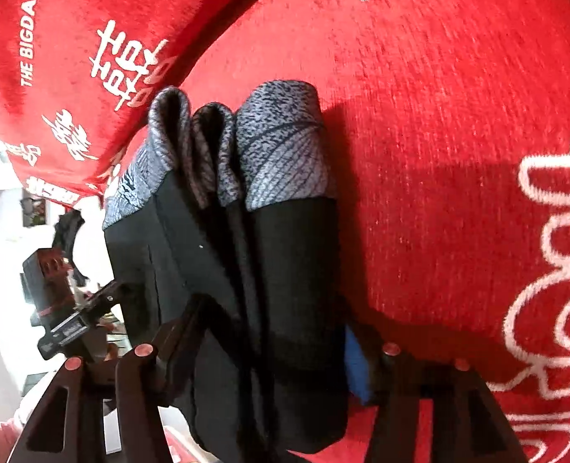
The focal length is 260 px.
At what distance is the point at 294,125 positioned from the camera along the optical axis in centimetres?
9.2

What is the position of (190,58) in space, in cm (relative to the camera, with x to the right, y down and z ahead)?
(-11.9, -22.6, 26.3)

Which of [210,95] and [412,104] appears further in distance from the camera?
[210,95]

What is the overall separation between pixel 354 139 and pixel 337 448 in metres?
0.181

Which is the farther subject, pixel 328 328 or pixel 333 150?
pixel 333 150

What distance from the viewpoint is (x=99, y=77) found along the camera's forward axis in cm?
27.1

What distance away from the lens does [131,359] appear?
0.064 m

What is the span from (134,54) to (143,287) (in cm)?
29.2

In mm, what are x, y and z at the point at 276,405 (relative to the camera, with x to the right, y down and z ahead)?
(-3, 68, 85)

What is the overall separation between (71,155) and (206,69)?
577mm

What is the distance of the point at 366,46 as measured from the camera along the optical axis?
0.107m

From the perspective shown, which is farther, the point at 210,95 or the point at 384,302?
the point at 210,95

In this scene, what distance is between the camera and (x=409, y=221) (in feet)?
0.322

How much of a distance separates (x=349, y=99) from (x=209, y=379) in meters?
0.152

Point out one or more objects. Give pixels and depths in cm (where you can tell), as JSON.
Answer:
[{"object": "grey band", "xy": [275, 151]}, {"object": "pants", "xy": [266, 284], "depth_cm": 8.9}]

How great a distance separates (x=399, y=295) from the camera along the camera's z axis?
101 mm

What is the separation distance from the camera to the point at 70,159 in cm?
52.6

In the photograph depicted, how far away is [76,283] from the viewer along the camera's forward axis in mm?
1178
